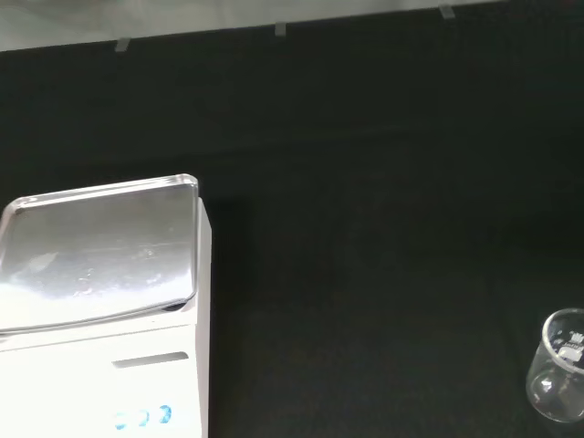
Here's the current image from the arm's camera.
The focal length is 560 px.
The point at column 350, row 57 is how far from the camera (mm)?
817 mm

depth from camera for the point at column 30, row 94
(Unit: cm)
81.3 cm

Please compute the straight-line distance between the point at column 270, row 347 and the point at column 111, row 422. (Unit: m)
0.139 m

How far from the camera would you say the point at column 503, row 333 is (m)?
0.476 m

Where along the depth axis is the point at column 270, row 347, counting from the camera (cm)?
48.5 cm

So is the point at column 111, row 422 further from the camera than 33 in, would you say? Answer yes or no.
No

